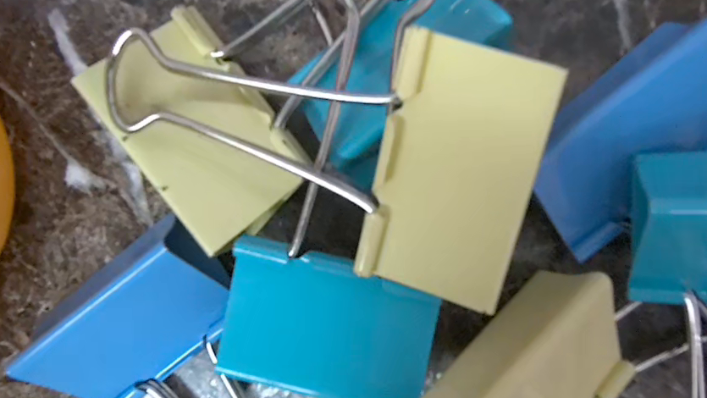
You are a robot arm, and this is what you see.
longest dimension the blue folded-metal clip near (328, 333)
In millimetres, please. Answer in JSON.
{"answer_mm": 49}

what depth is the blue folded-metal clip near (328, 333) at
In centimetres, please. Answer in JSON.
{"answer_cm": 13.6}

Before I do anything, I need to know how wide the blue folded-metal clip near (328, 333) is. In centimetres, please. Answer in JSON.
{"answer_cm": 3.2}

